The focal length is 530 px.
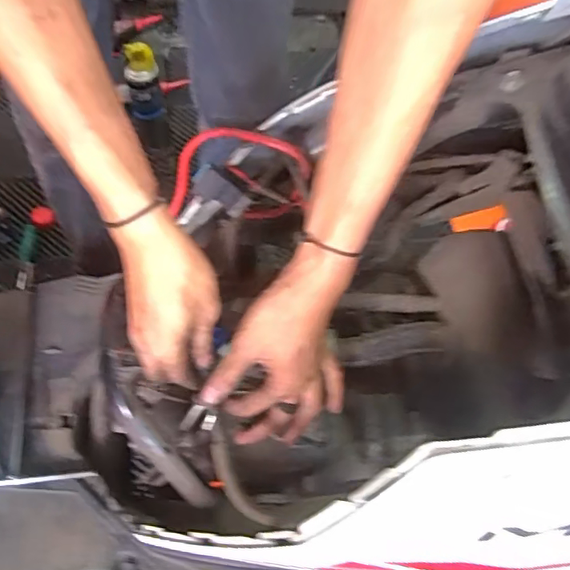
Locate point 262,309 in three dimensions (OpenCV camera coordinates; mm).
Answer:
(-18, 20, 407)

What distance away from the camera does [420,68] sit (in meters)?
0.330

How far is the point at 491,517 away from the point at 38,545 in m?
0.469

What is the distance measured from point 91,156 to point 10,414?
412mm

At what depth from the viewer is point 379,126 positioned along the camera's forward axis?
1.139ft

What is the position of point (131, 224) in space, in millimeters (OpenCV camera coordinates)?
(-102, -39, 350)

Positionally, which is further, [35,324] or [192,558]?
[35,324]

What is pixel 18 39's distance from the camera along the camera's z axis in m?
0.298

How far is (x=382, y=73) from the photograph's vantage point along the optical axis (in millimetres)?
336

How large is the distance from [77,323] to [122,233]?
359mm

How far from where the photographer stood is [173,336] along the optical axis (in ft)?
1.250

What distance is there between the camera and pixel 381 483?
305 mm

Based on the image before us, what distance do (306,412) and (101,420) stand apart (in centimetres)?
29.7

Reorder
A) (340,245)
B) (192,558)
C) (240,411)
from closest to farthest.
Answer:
(340,245) → (240,411) → (192,558)

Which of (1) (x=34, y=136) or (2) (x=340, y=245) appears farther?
(1) (x=34, y=136)

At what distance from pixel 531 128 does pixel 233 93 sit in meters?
0.310

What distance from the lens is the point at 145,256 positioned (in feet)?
1.174

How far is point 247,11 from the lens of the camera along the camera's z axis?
1.926 feet

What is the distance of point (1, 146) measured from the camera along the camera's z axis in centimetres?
123.7

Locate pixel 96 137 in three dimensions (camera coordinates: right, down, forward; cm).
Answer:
(-11.3, -8.7, 32.2)

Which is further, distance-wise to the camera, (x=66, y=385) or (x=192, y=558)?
(x=66, y=385)

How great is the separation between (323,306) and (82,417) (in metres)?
0.377

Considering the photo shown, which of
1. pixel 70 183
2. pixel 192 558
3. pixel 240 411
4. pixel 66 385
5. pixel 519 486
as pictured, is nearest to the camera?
pixel 519 486
